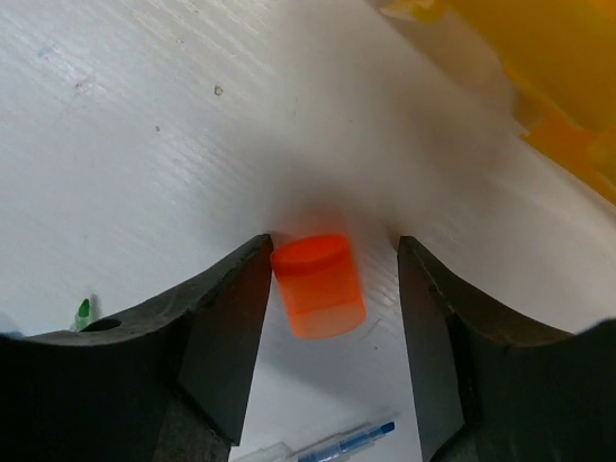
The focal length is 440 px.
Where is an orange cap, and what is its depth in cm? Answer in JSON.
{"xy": [314, 268], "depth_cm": 14.4}
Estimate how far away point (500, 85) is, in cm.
13.1
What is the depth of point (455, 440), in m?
0.07
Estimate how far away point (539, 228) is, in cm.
15.1
